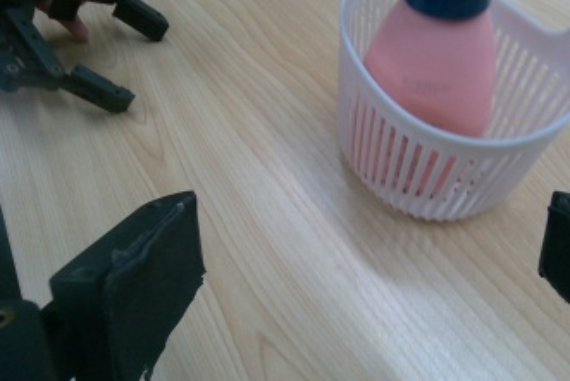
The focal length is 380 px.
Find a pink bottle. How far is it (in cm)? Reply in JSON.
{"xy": [429, 57], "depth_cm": 16.1}
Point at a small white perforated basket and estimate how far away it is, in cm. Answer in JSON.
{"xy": [450, 173], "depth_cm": 17.1}
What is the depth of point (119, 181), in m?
0.248
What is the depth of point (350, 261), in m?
0.217
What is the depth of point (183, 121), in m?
0.276
